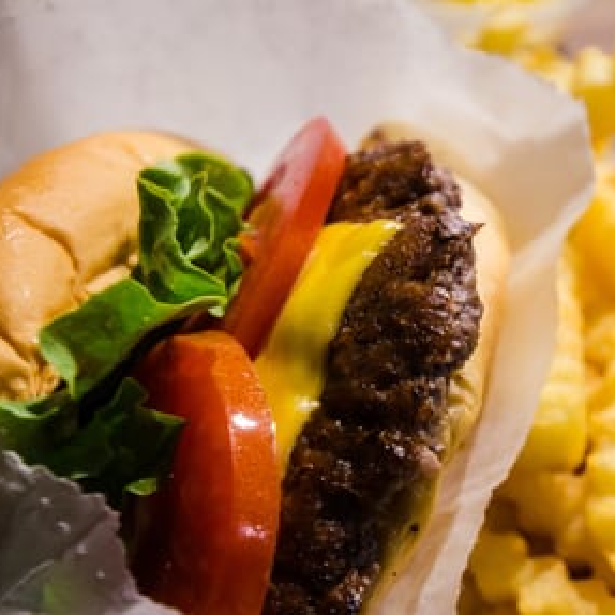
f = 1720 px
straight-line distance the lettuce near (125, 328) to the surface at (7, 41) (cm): 8.7
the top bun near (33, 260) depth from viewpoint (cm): 30.3
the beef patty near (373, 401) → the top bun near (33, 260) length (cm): 6.8
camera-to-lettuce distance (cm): 28.9
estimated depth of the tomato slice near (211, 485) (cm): 28.1
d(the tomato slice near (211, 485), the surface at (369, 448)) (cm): 2.7
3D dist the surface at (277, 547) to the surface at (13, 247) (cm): 7.3
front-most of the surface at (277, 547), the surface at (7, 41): surface at (277, 547)
